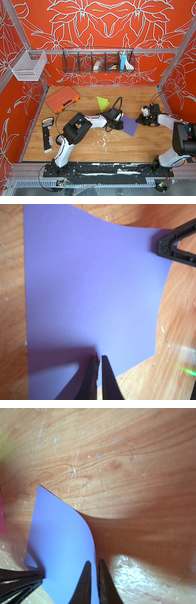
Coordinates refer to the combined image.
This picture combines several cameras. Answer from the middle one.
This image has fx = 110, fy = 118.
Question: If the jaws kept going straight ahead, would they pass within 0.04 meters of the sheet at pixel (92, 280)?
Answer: No

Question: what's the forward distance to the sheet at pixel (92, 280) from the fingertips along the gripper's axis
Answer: Approx. 2.9 centimeters

